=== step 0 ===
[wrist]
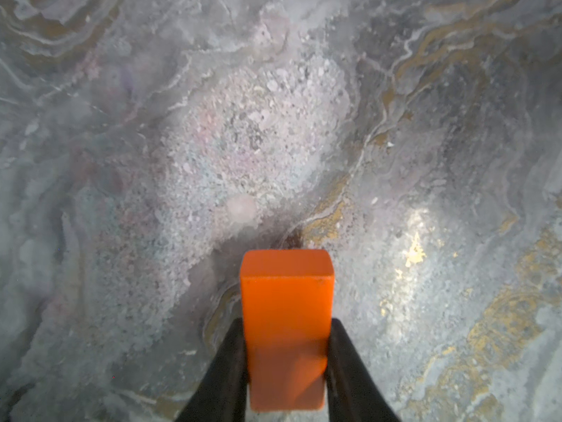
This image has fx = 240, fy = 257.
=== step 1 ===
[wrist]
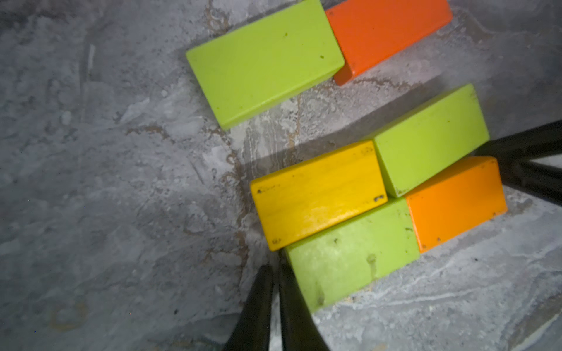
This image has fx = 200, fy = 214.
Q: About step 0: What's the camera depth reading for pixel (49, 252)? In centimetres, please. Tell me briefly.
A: Depth: 10.3 cm.
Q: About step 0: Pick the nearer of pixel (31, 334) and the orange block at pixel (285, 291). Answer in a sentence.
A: The orange block at pixel (285, 291) sits closer.
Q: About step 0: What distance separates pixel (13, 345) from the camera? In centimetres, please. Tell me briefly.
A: Roughly 11.2 cm.
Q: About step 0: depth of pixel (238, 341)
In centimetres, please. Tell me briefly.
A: 8.3 cm from the camera.
